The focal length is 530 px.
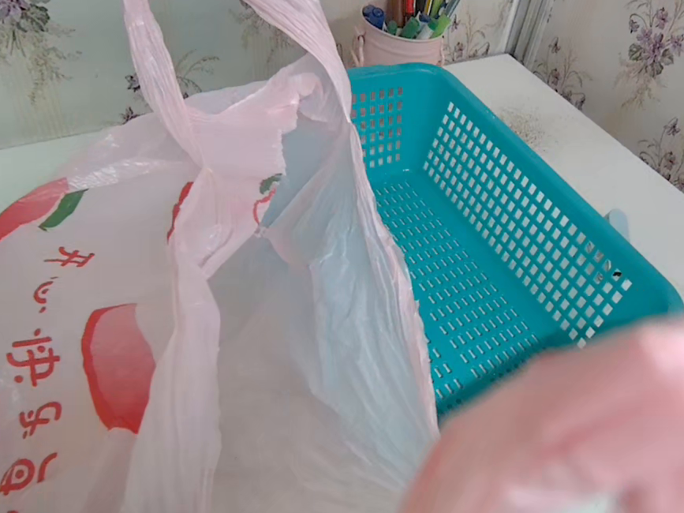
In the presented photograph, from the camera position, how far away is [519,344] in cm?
44.3

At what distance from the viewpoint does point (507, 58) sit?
804 mm

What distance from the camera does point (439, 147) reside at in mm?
552

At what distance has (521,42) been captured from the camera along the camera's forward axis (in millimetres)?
845

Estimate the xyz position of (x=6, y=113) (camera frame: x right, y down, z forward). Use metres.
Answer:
(-0.291, -0.122, 0.557)

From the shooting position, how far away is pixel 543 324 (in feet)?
1.502

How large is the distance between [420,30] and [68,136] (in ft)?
1.201

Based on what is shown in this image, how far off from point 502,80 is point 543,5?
0.535 feet

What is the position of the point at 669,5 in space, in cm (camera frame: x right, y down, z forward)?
(44.3, -32.2, 64.2)

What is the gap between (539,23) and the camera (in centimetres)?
82.1

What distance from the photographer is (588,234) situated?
0.418 meters

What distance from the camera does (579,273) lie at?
1.417 ft

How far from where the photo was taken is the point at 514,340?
0.446 metres

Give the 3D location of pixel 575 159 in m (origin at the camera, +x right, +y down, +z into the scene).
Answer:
(0.304, -0.118, 0.642)

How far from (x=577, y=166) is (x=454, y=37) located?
0.289 metres

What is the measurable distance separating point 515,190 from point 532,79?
381 millimetres
